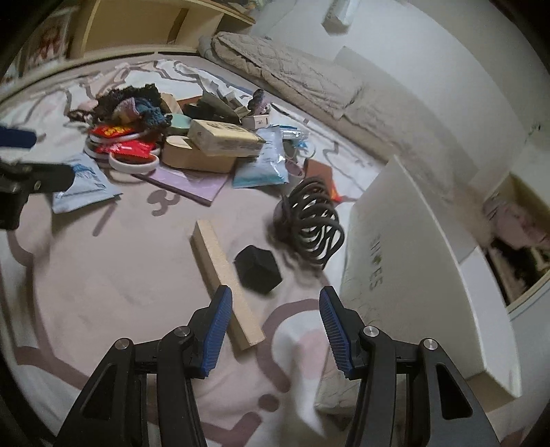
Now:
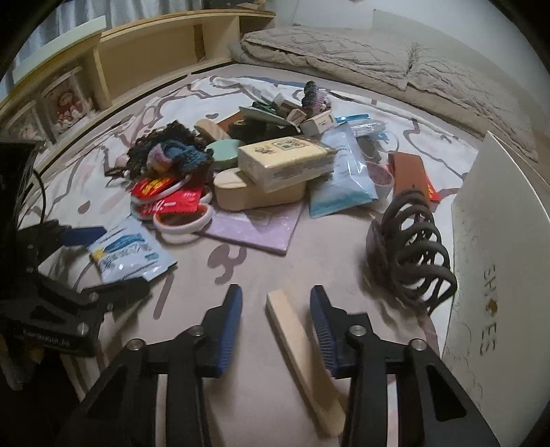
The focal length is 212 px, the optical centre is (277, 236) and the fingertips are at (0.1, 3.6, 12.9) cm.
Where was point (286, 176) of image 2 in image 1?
[225, 147]
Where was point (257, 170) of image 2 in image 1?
[205, 137]
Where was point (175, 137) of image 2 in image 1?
[147, 96]
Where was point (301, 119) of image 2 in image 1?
[245, 114]
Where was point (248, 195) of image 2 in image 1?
[190, 157]
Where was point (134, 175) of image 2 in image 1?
[95, 120]
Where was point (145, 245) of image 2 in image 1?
[95, 176]
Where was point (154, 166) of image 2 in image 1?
[121, 114]
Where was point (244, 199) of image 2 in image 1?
[186, 160]
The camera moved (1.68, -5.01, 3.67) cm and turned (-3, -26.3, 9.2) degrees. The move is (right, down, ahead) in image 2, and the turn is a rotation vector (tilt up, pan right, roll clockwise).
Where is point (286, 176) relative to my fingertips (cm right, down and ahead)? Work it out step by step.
Same point in image 1: (225, 147)
Lens distortion: too large to triangulate
Estimated depth ≈ 15.6 cm
Right of the camera = (x − centre x) × depth ÷ focal length = (286 − 277) × 15.6 ÷ 212 = 0.7 cm
Down from the camera = (y − centre y) × depth ÷ focal length = (176 − 236) × 15.6 ÷ 212 = -4.4 cm
From the fingertips = (right, down, depth) − fingertips = (0.7, -4.4, 15.6) − (0.1, 3.6, 12.9) = (0.6, -8.0, 2.7) cm
Is that point where the fingertips would close? no
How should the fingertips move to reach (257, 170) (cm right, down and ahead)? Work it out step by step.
Same point in image 1: (205, 137)
Lens distortion: too large to triangulate
Estimated depth ≈ 15.4 cm
Right of the camera ≈ -1.5 cm
Down from the camera ≈ -5.0 cm
From the fingertips = (right, down, depth) − fingertips = (-1.5, -5.0, 15.4) − (0.1, 3.6, 12.9) = (-1.6, -8.6, 2.5) cm
Is that point where the fingertips would close? no
